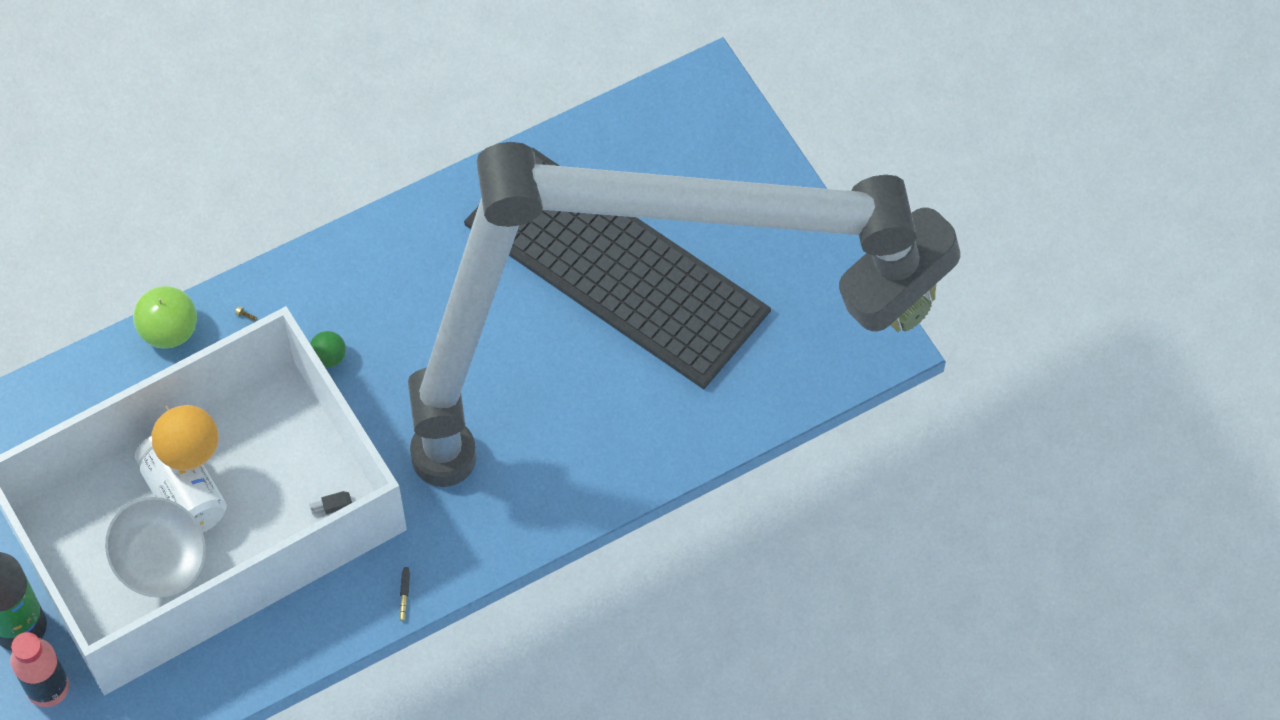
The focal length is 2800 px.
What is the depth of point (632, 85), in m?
3.435
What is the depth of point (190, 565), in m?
3.093
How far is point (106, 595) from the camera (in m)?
3.122
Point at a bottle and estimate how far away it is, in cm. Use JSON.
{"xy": [38, 670], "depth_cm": 298.4}
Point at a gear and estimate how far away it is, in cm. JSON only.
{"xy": [915, 314], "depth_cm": 304.3}
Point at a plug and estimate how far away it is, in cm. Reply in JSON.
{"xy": [331, 503], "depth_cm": 316.1}
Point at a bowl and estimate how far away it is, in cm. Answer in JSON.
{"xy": [155, 547], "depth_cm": 309.1}
